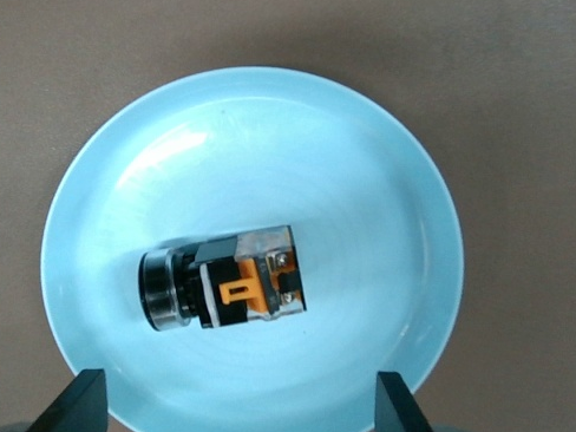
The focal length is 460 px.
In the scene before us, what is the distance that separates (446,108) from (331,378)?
14.1 cm

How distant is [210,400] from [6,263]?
11.9 cm

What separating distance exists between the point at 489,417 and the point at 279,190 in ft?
0.56

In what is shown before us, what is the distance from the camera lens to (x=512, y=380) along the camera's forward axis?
243 mm

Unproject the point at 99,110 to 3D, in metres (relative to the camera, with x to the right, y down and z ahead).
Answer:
(-0.083, -0.046, 0.198)

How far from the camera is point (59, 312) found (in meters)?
0.20

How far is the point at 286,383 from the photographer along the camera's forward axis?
22.9 cm

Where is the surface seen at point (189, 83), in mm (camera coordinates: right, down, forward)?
(-39, -53, 181)

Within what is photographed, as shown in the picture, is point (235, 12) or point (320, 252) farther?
point (320, 252)

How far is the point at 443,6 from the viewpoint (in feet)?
0.65

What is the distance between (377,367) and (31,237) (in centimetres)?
17.8

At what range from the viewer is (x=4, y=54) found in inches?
7.47

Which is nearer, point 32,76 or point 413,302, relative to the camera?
point 32,76

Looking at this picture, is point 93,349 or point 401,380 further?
point 93,349

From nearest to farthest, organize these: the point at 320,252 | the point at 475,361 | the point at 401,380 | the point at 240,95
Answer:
the point at 401,380 < the point at 240,95 < the point at 320,252 < the point at 475,361

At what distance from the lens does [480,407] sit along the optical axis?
0.25 metres

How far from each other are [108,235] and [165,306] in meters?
0.04

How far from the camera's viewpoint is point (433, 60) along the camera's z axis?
204 millimetres

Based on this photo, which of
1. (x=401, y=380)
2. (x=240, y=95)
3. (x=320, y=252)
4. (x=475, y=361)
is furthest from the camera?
(x=475, y=361)

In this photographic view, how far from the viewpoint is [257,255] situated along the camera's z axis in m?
0.18

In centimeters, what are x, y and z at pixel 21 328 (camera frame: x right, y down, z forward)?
(-13.1, 5.5, 21.7)

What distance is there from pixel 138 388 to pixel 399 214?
0.15 metres

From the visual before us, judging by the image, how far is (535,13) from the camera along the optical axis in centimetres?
20.2
